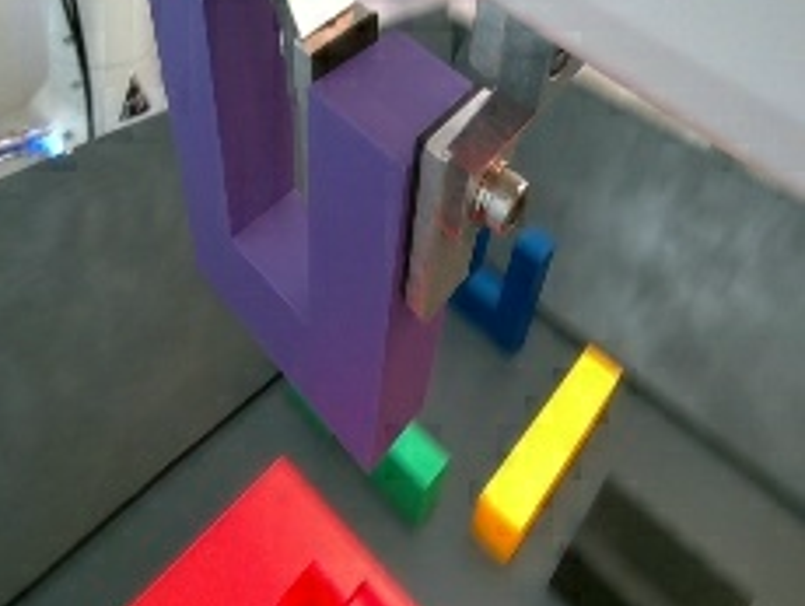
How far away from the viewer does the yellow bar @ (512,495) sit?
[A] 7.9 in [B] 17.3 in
B
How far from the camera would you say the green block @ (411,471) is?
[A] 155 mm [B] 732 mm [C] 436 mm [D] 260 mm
C
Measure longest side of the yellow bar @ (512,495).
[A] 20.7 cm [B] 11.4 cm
A
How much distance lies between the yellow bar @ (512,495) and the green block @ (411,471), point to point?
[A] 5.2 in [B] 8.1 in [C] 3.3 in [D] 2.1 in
C
